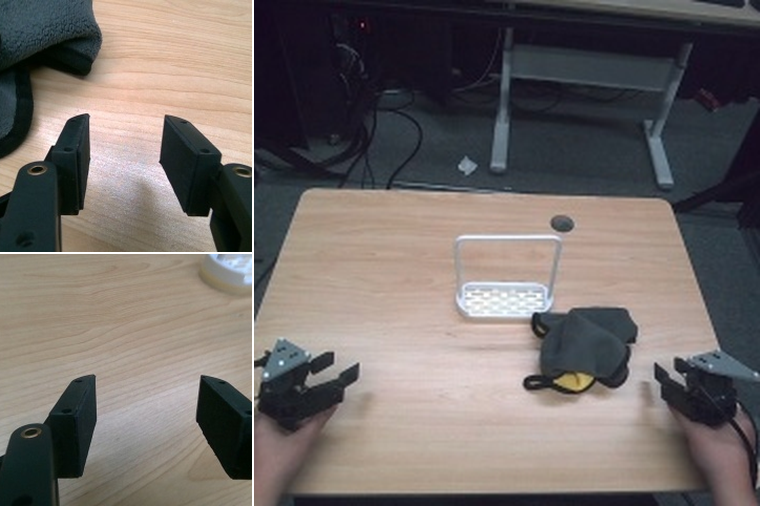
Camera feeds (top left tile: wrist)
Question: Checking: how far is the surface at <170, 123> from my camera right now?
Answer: The camera sees the surface at <170, 123> at a depth of 95 mm.

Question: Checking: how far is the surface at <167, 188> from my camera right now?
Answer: The camera sees the surface at <167, 188> at a depth of 121 mm.

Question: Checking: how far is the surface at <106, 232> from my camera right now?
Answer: The camera sees the surface at <106, 232> at a depth of 106 mm.

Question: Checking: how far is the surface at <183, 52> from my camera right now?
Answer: The camera sees the surface at <183, 52> at a depth of 183 mm.

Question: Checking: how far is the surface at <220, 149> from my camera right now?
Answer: The camera sees the surface at <220, 149> at a depth of 136 mm.

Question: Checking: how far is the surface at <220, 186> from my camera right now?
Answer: The camera sees the surface at <220, 186> at a depth of 70 mm.

